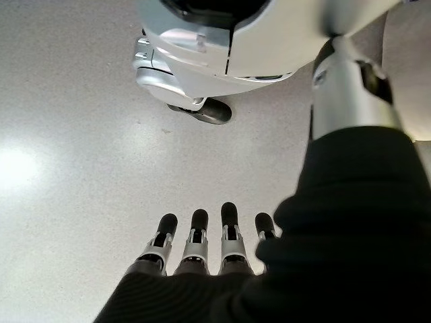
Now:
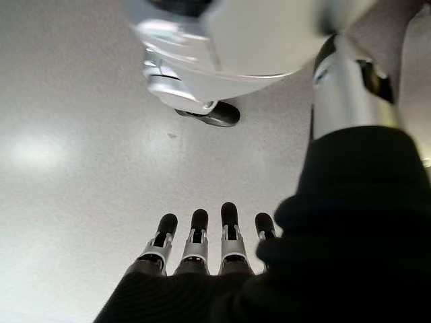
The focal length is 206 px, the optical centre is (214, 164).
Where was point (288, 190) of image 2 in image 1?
[281, 178]
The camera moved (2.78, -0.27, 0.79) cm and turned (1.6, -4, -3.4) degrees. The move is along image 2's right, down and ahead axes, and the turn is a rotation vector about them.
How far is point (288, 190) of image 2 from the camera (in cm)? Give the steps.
Match in image 1: (281, 178)
Lens distortion: small
Corrected for the turn = (281, 178) rotated by (-1.6, 4, 3.4) degrees = (296, 189)
Disparity in x = 296 - 288 = 8 px, too small to triangulate
Depth by eye ≈ 58.3 cm
